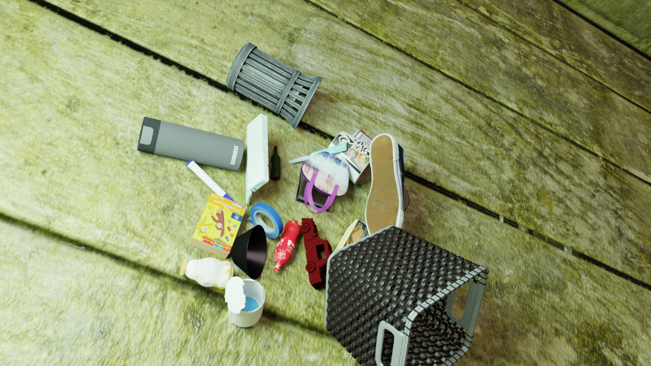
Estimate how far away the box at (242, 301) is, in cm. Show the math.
Edges: (245, 278), (245, 327)
Physical size across the view ≈ 10.1 cm
Apparent size = 327 - 278 = 49 px
Focal length ≈ 470 px
Distance = focal length × physical size / apparent size = 470 × 10.1 / 49 = 96.9 cm
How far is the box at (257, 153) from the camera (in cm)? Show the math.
Edges: (261, 114), (247, 204)
Physical size across the view ≈ 22.8 cm
Apparent size = √((261 - 247)² + (204 - 114)²) = 91 px
Distance = focal length × physical size / apparent size = 470 × 22.8 / 91 = 117.8 cm
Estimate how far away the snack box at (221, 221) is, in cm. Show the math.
Edges: (228, 199), (207, 251)
Physical size across the view ≈ 13.1 cm
Apparent size = √((228 - 207)² + (251 - 199)²) = 56 px
Distance = focal length × physical size / apparent size = 470 × 13.1 / 56 = 109.9 cm
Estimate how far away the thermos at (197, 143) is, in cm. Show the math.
Edges: (140, 133), (242, 157)
Physical size across the view ≈ 25.7 cm
Apparent size = √((242 - 140)² + (157 - 133)²) = 105 px
Distance = focal length × physical size / apparent size = 470 × 25.7 / 105 = 115.0 cm
